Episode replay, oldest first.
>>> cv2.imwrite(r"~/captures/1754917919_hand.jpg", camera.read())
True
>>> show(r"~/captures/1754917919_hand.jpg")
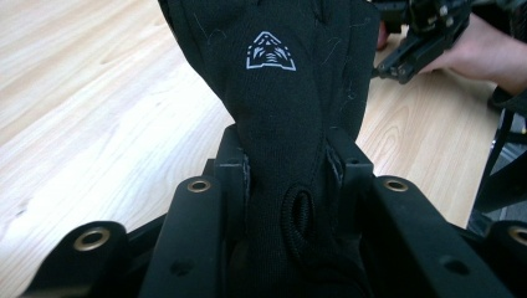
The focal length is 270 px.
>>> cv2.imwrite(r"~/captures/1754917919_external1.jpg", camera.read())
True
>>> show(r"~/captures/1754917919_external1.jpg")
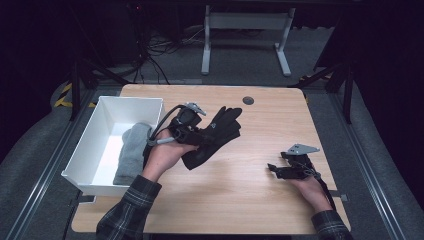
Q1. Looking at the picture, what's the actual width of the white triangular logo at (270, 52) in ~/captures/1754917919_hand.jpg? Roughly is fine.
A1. 15 mm.

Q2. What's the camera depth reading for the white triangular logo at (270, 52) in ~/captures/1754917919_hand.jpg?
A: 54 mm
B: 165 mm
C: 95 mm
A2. C

